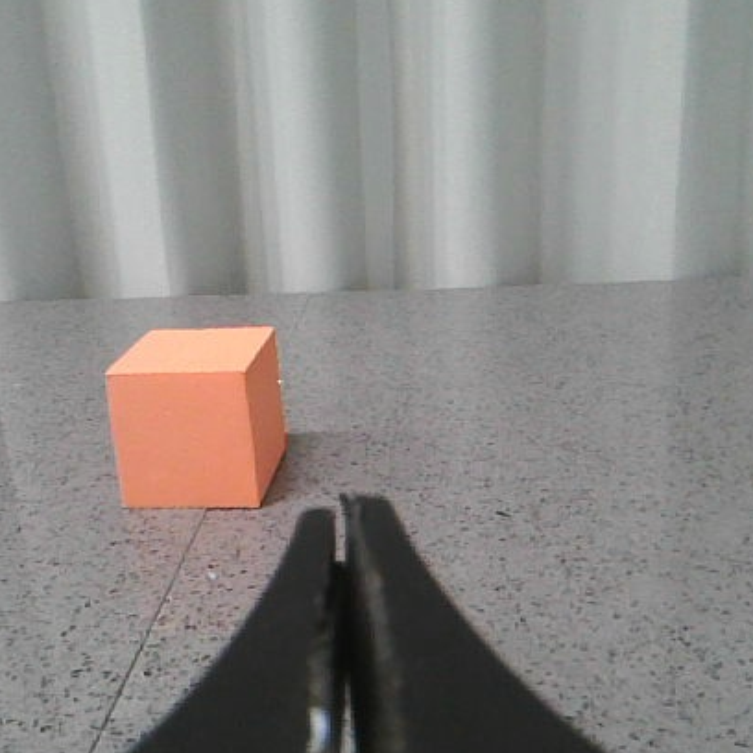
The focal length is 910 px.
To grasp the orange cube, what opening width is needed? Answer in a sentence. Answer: The width across the orange cube works out to 8.2 centimetres.
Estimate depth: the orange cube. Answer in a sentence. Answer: The distance between the camera and the orange cube comes out to 37.9 centimetres.
